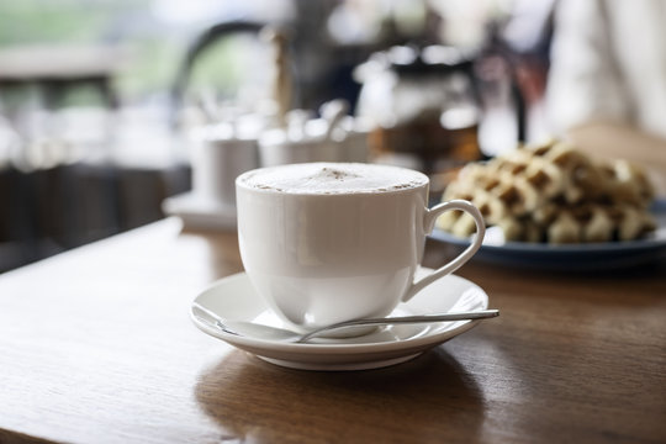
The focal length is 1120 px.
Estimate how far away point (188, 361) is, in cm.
56.0
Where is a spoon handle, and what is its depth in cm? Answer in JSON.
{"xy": [402, 322], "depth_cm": 54.8}
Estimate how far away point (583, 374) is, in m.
0.537
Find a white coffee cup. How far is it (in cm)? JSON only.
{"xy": [339, 239], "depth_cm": 53.2}
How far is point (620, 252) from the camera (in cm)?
68.7
